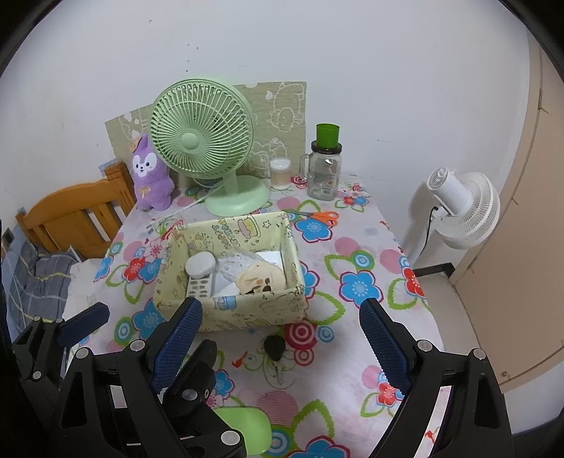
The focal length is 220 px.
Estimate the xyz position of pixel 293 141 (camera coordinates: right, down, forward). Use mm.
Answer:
(37, -285, 570)

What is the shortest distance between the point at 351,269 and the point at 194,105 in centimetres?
40.2

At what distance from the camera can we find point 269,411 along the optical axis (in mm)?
225

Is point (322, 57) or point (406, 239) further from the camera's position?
point (406, 239)

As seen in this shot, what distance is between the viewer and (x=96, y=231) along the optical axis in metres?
0.691

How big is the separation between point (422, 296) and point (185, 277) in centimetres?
43.3

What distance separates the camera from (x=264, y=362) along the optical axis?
27.9cm

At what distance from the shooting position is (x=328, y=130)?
0.422 metres

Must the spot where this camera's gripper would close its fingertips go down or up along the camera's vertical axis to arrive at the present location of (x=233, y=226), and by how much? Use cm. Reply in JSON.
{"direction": "up", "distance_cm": 6.2}

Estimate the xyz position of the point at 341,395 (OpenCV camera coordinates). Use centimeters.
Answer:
(8.4, 21.2, 23.6)

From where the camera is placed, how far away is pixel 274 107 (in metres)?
0.498

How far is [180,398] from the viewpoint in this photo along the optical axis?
0.069 m

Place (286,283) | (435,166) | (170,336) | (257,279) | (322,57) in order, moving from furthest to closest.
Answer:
1. (435,166)
2. (322,57)
3. (286,283)
4. (257,279)
5. (170,336)

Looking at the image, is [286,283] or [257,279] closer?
[257,279]

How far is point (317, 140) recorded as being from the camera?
1.477 ft

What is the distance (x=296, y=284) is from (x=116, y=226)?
0.782 meters

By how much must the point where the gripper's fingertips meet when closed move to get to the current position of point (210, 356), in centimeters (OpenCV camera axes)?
(-4.2, 3.0, -2.1)

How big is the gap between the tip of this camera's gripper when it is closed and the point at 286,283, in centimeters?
20.9

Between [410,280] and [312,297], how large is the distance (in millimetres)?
199

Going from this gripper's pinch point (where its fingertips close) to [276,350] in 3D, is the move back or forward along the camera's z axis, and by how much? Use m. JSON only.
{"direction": "forward", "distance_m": 0.159}

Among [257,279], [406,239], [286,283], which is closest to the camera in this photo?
[257,279]

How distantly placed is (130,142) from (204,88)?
403mm

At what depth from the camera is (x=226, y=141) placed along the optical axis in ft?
1.124

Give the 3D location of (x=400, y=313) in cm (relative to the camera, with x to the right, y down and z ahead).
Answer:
(20.4, 12.2, 31.6)

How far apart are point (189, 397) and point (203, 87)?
0.391 meters

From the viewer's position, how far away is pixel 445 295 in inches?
42.60

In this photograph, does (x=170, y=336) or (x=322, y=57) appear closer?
(x=170, y=336)
